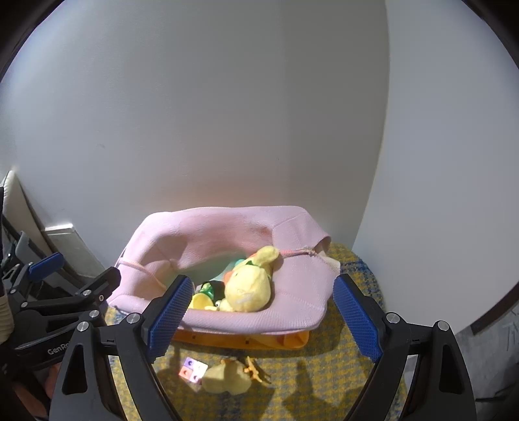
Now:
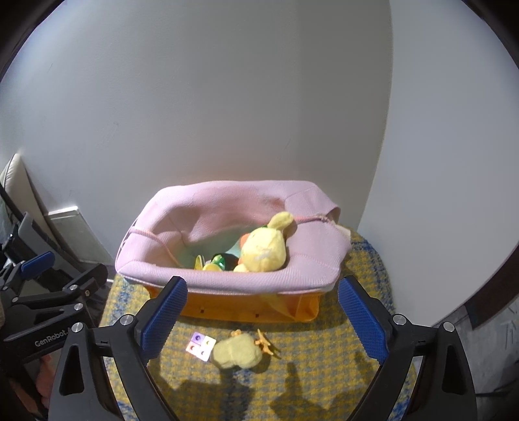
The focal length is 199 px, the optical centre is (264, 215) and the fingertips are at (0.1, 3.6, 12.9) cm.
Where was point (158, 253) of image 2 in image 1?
[147, 284]
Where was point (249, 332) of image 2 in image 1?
[239, 358]
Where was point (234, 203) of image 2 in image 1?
[221, 231]
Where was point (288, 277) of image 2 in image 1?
[271, 318]
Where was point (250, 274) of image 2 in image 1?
[234, 314]
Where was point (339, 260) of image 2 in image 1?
[325, 298]
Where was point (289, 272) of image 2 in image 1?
[272, 313]
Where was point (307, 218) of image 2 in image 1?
[293, 252]
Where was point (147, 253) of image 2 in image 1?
[136, 285]
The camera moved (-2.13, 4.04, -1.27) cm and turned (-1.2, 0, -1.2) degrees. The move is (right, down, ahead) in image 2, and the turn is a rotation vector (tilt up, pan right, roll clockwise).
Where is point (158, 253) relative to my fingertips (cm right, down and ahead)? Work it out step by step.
Same point in image 1: (147, 284)
Lens distortion: too large to triangulate
Estimated depth ≈ 26.9 cm
Right of the camera ≈ -16.1 cm
Down from the camera ≈ 5.9 cm
Offset = (right, down, depth) - fingertips = (-16.1, 5.9, 26.9) - (0.1, 3.6, 12.9) = (-16.2, 2.3, 14.0) cm
Would closing now pinch that exact spot? no
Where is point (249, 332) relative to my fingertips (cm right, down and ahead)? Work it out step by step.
Same point in image 1: (239, 358)
Lens distortion: too large to triangulate
Estimated depth ≈ 28.6 cm
Right of the camera ≈ -2.4 cm
Down from the camera ≈ 19.2 cm
Offset = (right, down, depth) - fingertips = (-2.4, 19.2, 28.6) - (0.1, 3.6, 12.9) = (-2.5, 15.6, 15.7) cm
Would closing now pinch that exact spot? no
